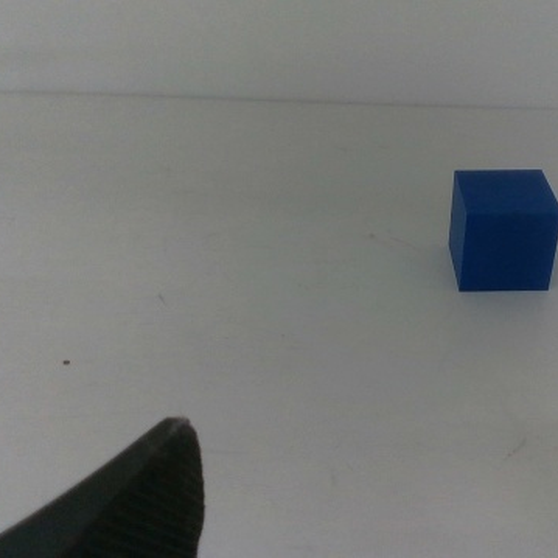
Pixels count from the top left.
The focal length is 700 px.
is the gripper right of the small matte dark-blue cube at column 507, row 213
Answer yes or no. no
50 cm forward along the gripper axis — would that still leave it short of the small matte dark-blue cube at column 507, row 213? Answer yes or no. no
